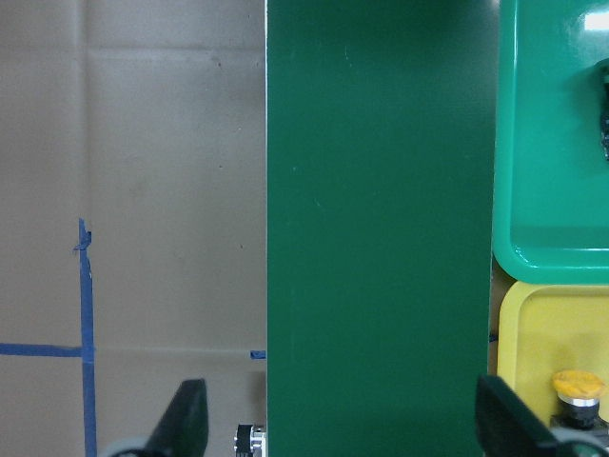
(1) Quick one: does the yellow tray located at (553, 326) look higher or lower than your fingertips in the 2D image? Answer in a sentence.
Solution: In the 2D image, the yellow tray located at (553, 326) appears higher than the fingertips.
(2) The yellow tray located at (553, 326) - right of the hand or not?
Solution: yes
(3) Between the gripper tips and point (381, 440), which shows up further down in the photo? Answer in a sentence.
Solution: In the photo, point (381, 440) appears further down.
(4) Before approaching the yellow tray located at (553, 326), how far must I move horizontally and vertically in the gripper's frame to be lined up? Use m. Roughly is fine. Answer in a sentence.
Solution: The gripper should go 0.19 meters to the right and 0.04 meters down.
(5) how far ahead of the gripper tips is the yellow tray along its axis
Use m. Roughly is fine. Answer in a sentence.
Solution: Along the gripper's pointing direction, the yellow tray lies ahead of the fingertips by 0.20 meters.
